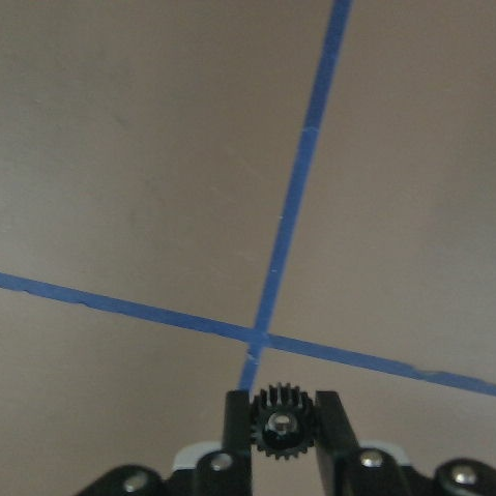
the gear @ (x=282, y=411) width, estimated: 1.8 centimetres
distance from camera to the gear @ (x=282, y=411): 14.3 centimetres
